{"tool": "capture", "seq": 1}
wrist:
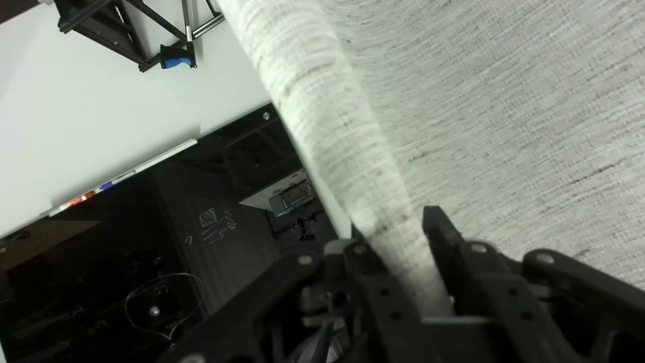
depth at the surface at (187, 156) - 4.7 feet
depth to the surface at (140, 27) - 4.9 feet
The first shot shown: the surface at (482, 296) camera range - 0.3 feet
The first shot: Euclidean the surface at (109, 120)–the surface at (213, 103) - 1.3 feet
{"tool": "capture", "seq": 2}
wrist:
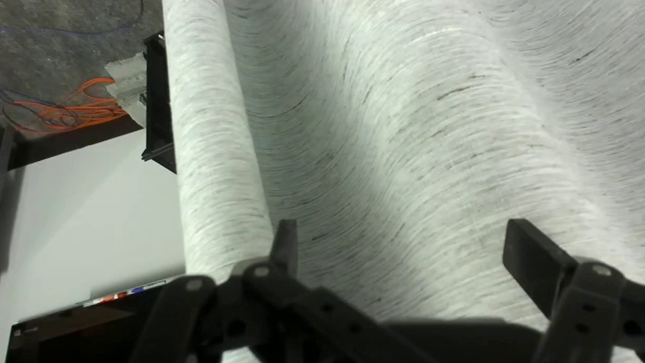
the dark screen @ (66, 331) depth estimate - 5.2 feet
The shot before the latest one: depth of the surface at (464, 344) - 0.3 feet
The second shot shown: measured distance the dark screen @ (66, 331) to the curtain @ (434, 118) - 6.2 feet
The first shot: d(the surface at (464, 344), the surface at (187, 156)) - 4.7 feet
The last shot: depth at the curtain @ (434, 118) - 0.7 feet
